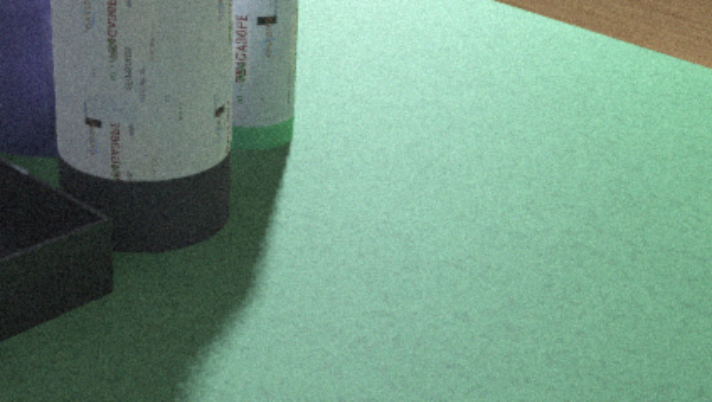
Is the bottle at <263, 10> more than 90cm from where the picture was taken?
No.

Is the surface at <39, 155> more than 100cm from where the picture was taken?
No.

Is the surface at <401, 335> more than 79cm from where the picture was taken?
No.

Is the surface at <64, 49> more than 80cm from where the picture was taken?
No.

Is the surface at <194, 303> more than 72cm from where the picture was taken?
No.

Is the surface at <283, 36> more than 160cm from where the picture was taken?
No.

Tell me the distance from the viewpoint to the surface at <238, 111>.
70.2cm.

